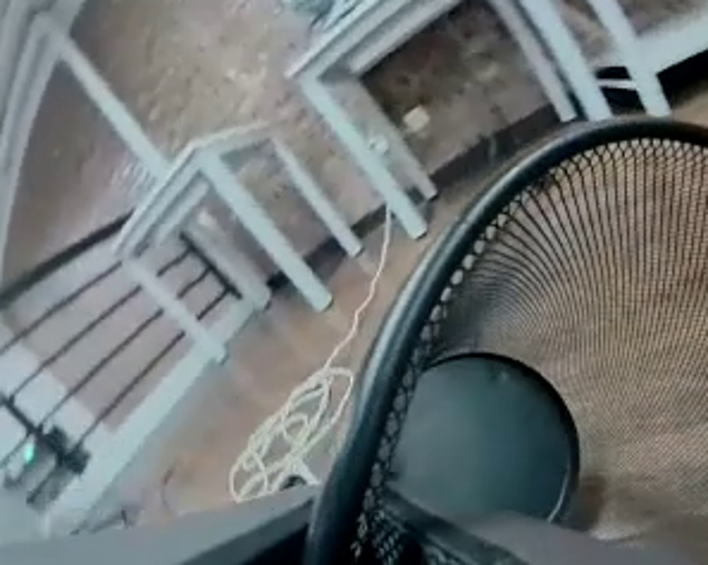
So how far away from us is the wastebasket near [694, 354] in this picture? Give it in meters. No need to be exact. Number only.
0.31
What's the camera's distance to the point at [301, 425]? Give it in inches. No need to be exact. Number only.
29
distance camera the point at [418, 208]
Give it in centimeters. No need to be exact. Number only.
163
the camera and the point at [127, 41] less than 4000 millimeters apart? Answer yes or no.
yes
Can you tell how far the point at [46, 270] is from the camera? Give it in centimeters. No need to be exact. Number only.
142
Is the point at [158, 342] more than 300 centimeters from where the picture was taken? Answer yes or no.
no
